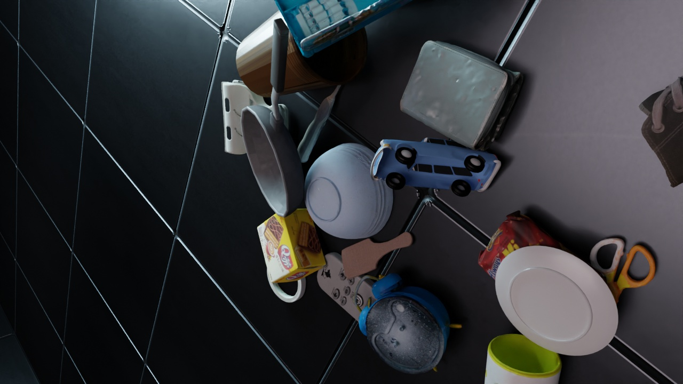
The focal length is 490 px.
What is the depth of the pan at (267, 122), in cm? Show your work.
Edge pixels: (274, 21), (294, 210)
True span across the view: about 26.6 cm
Span in the image = sqrt((294 - 274)^2 + (210 - 21)^2) = 190 px
Distance from the camera = focal length * true span / span in the image = 490 * 26.6 / 190 = 68.6 cm
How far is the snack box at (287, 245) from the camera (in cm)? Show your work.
Edge pixels: (275, 213), (291, 281)
True span across the view: about 11.8 cm
Span in the image = sqrt((291 - 275)^2 + (281 - 213)^2) = 70 px
Distance from the camera = focal length * true span / span in the image = 490 * 11.8 / 70 = 82.6 cm
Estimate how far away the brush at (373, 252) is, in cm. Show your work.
Edge pixels: (343, 268), (412, 236)
True span across the view: about 11.6 cm
Span in the image = sqrt((412 - 343)^2 + (268 - 236)^2) = 76 px
Distance from the camera = focal length * true span / span in the image = 490 * 11.6 / 76 = 74.8 cm
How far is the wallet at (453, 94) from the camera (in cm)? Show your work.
Edge pixels: (411, 71), (508, 115)
True span across the view: about 12.9 cm
Span in the image = sqrt((508 - 411)^2 + (115 - 71)^2) = 107 px
Distance from the camera = focal length * true span / span in the image = 490 * 12.9 / 107 = 59.1 cm
